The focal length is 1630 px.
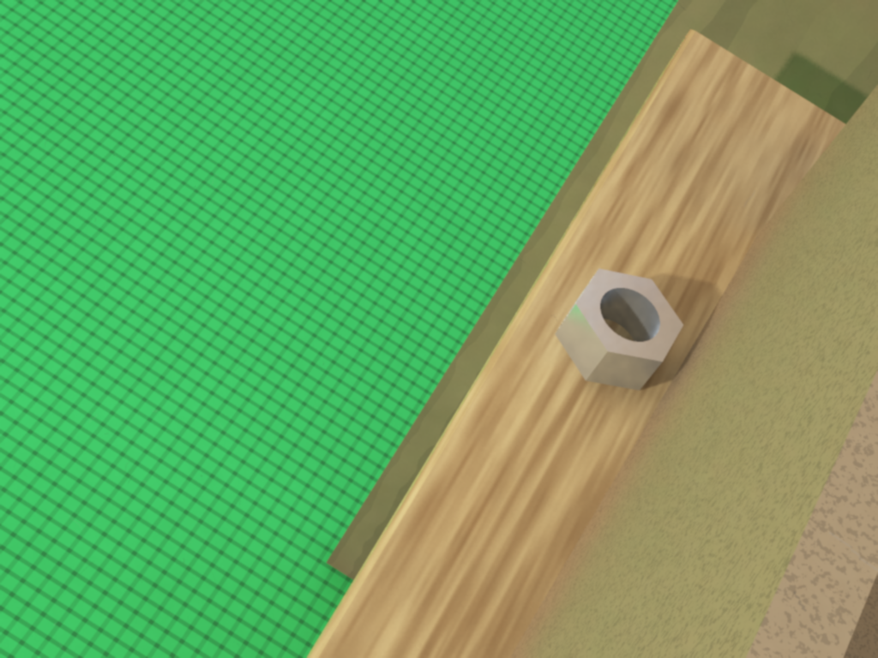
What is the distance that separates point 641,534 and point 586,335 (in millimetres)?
153

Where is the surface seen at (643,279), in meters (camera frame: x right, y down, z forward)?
(0.065, -0.016, 0.518)

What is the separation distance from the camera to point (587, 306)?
1.652 feet

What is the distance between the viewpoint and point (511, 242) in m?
1.373

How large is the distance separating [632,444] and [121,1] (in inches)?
38.93

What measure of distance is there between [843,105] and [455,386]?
1.048 feet

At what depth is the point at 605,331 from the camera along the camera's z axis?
0.500m

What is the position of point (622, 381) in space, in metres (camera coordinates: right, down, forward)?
(0.058, 0.017, 0.509)

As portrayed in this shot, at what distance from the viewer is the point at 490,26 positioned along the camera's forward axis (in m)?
1.523

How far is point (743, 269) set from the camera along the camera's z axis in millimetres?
537

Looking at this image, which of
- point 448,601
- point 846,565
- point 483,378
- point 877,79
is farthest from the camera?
point 877,79

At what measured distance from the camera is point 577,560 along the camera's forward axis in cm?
44.1

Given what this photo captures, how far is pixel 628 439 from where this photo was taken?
0.501 metres

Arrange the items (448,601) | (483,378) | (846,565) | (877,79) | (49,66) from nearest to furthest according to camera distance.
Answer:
(846,565) → (448,601) → (483,378) → (877,79) → (49,66)

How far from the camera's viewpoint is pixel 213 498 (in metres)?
1.136

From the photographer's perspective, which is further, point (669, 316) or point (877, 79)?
point (877, 79)

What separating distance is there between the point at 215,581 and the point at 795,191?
65.5 cm

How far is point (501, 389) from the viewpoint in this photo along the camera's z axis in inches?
19.50

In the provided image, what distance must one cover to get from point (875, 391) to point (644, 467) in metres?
0.206

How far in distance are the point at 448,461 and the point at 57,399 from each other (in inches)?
28.27

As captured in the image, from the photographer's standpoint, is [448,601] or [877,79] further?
[877,79]

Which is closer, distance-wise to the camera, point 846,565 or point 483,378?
point 846,565

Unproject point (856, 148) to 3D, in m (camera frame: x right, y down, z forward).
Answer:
(0.116, -0.050, 0.453)
